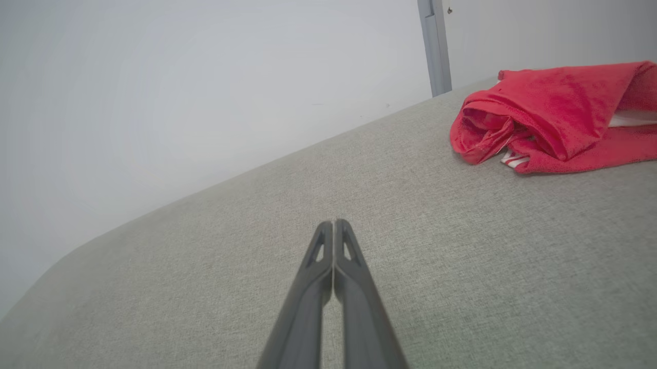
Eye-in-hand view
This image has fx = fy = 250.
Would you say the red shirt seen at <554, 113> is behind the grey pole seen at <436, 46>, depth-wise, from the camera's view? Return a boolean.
false
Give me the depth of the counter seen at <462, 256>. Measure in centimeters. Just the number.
17.9
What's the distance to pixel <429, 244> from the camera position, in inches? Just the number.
7.7
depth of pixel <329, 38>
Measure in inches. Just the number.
20.8
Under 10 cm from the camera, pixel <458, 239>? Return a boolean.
false
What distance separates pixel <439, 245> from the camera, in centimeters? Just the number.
19.2
